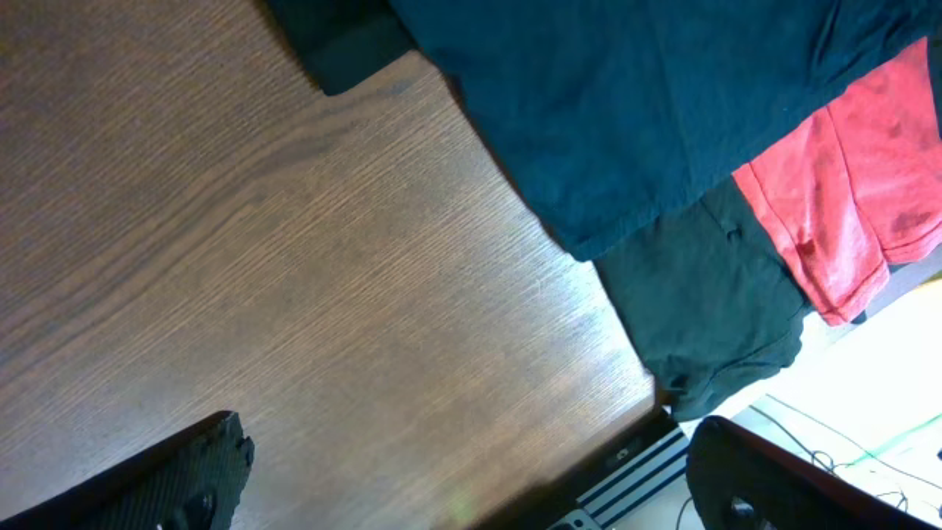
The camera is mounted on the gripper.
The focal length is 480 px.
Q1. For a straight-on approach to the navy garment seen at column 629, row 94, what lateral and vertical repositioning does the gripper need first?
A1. right 3.4 inches and up 1.8 inches

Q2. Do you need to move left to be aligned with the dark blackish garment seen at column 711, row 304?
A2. no

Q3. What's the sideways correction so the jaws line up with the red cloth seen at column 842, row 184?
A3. right 9.8 inches

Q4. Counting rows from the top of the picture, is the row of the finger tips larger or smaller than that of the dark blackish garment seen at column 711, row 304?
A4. larger

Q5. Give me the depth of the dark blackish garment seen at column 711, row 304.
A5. 13.4 inches

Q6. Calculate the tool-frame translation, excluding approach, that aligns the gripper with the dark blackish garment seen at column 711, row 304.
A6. right 6.8 inches and down 3.8 inches

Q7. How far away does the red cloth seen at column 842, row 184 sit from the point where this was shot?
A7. 12.4 inches

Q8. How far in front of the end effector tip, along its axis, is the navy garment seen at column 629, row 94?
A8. 8.0 inches

